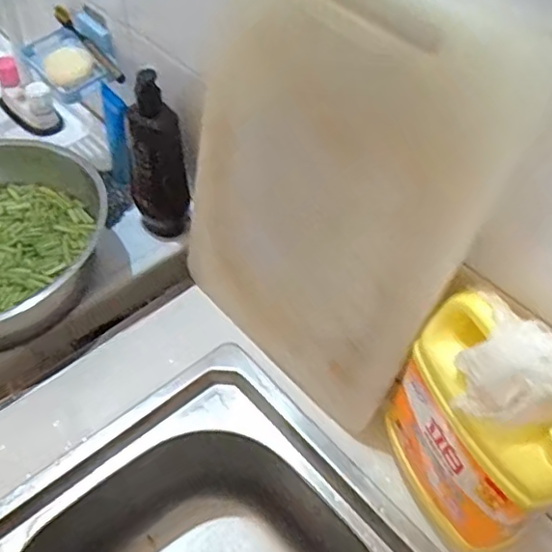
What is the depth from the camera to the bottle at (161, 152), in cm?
72.1
